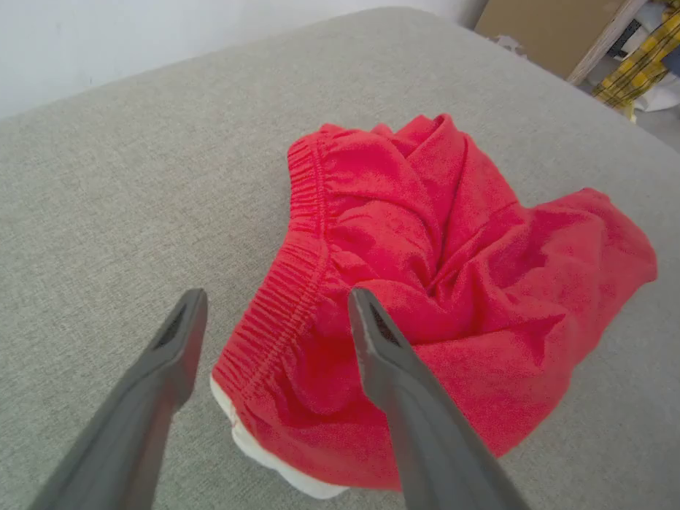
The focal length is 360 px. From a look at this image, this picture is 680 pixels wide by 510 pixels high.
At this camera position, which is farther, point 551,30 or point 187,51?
point 551,30

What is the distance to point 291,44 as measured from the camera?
1.228 feet

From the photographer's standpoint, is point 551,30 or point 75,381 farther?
point 551,30

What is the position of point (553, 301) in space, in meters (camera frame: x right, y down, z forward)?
(0.093, 0.021, 0.166)

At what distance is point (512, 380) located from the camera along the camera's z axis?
5.38 inches

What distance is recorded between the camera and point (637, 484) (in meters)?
0.183

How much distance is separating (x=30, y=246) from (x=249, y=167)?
0.135 m

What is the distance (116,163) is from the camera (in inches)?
8.38

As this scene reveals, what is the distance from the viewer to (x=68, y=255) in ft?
0.542

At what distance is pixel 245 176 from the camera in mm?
230

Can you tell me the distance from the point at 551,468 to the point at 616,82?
4.488 feet

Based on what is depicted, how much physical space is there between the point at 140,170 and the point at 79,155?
0.044m

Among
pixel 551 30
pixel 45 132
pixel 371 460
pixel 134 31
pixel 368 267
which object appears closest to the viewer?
pixel 371 460

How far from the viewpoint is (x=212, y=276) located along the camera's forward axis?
0.179m

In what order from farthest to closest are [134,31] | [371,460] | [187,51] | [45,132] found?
1. [187,51]
2. [134,31]
3. [45,132]
4. [371,460]

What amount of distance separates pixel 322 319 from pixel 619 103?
1434 mm

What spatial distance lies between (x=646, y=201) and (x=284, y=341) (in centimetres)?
35.6

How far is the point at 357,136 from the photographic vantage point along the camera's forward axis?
0.605 feet

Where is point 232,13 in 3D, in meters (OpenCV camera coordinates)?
(-0.140, -0.317, 0.458)

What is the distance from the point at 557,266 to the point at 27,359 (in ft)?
0.790

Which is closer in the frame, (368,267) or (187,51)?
(368,267)

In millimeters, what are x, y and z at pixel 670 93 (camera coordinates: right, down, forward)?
(1056, -516, 1232)

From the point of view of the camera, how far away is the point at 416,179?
0.589 feet
